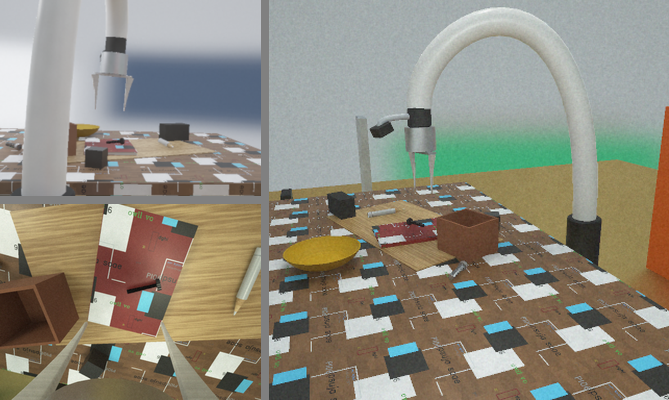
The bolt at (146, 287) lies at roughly 24 cm from the camera.
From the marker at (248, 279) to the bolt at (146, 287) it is 16 cm.
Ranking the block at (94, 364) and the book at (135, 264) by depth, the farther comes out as the block.
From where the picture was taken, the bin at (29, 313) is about 30 cm away.
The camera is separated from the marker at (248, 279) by 23 cm.
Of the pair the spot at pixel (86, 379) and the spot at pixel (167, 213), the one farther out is the spot at pixel (86, 379).
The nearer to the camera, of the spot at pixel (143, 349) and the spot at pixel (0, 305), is the spot at pixel (0, 305).
